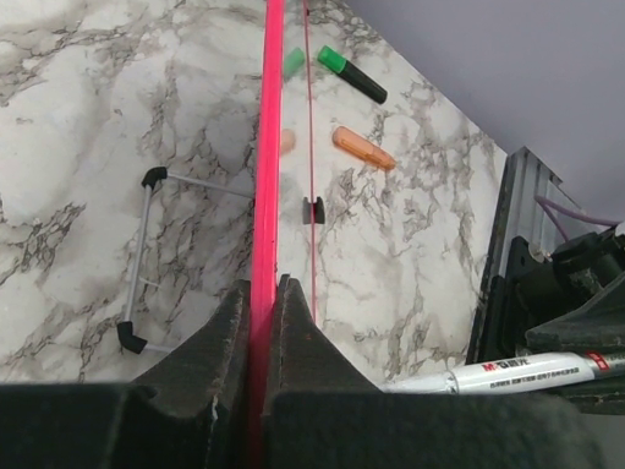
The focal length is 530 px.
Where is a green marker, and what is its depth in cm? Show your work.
Position in the image: (330, 59)
Edge pixels: (319, 51), (384, 98)
Apparent size = √((384 − 319)² + (98 − 51)²) = 80 px
Actual size ≈ 10.5 cm
Depth = focal length × actual size ÷ apparent size = 530 × 10.5 ÷ 80 = 69.6 cm
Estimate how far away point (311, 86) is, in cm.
63.4
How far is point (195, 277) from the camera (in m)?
0.420
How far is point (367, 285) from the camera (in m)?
0.522
